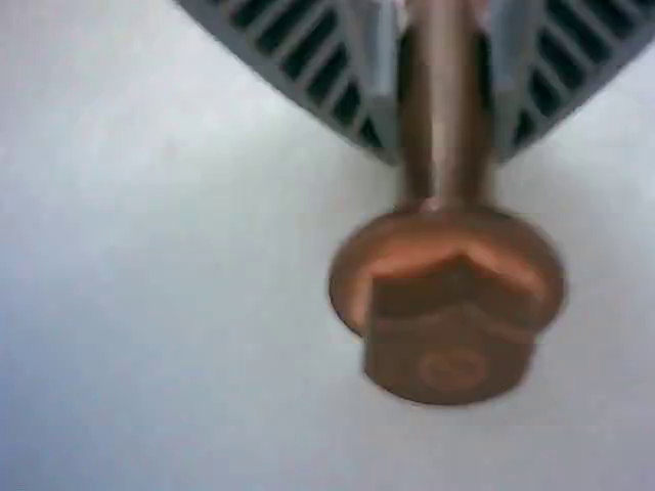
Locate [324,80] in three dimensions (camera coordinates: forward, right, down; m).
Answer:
(0.079, 0.001, -0.027)

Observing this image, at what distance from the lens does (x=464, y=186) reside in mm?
75

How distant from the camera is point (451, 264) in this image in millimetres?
67

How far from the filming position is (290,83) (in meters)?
0.074

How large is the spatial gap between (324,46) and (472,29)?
2.9 centimetres

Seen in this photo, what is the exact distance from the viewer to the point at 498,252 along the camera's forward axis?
0.068 m

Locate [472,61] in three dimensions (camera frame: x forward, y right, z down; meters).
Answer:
(0.082, 0.027, -0.031)

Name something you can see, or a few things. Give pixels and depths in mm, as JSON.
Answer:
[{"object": "bolt", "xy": [447, 307], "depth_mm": 65}]

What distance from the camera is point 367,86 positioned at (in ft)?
0.246

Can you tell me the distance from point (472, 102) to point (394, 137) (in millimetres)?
14

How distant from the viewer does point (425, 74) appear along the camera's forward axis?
0.083m

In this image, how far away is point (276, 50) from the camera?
2.78 inches

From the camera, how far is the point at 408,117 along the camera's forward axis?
0.269 ft

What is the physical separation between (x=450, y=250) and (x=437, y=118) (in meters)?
0.025
